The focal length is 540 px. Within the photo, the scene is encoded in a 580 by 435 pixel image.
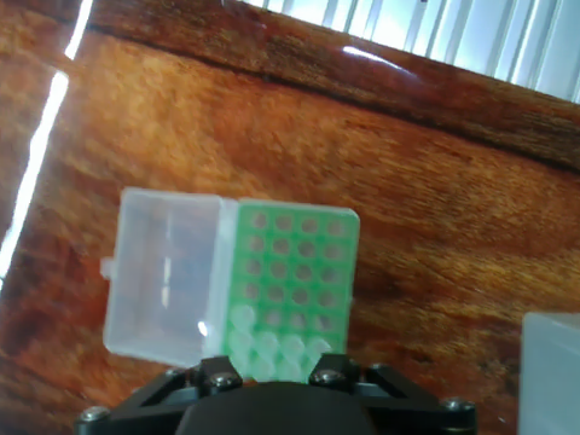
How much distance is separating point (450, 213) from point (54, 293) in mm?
378

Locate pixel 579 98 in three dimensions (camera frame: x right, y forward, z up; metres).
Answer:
(0.271, 0.515, 0.112)

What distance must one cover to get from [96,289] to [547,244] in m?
0.425

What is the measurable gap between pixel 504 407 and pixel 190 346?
29.7 centimetres

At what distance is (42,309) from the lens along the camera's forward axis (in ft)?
1.681

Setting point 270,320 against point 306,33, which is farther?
point 306,33

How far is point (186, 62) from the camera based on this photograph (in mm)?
511

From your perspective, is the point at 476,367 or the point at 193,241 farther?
the point at 476,367

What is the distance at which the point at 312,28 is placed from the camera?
0.512 metres

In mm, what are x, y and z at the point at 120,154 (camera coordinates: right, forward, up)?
(-160, 512, 60)

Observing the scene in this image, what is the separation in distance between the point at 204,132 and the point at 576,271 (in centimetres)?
37.1

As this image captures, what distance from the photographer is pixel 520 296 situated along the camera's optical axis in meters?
0.514

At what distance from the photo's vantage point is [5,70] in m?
0.511

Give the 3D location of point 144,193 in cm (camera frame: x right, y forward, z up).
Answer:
(-11.3, 42.2, 1.8)

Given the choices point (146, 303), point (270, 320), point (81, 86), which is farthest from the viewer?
point (81, 86)

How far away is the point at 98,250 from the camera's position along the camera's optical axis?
0.512 m

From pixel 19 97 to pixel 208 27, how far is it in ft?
0.618

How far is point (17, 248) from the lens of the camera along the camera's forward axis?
512 millimetres

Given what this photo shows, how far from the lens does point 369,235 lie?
20.21 inches

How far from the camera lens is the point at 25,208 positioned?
51.2 centimetres

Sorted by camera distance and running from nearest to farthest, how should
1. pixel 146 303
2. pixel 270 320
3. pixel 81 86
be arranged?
pixel 270 320, pixel 146 303, pixel 81 86

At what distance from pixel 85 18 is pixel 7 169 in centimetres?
15.9

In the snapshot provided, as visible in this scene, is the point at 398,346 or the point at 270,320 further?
the point at 398,346
